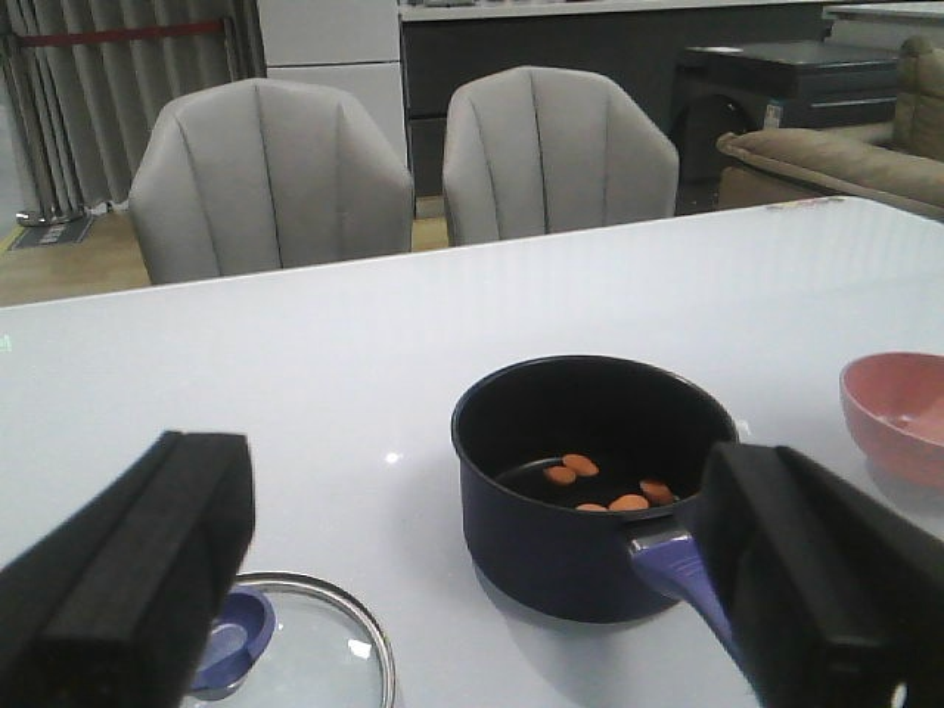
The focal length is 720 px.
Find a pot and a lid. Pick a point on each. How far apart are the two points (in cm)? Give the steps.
Pot: pixel (584, 567), depth ~ 39.0 cm
Lid: pixel (326, 657), depth ~ 40.4 cm
Difference across the image ~ 15.0 cm
Depth difference = 40.4 - 39.0 = 1.4 cm
Total distance = sqrt(difference across the image**2 + depth difference**2) = sqrt(15.0**2 + 1.4**2) = 15.1 cm
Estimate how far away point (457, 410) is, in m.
0.454
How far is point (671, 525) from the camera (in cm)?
37.2
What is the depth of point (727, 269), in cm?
89.2
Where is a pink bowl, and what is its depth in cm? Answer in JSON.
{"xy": [893, 391], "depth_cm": 56.7}
